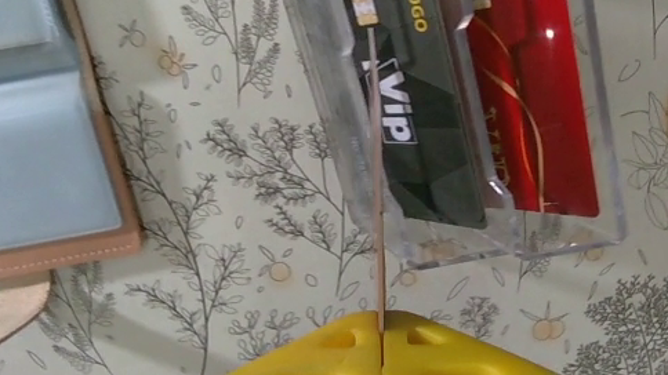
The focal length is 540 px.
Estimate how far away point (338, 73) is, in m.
0.20
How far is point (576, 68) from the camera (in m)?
0.15
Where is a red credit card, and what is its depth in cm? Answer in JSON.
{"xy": [540, 128], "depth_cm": 16.2}
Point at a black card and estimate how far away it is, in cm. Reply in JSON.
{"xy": [427, 153], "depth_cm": 17.6}
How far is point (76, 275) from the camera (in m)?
0.22
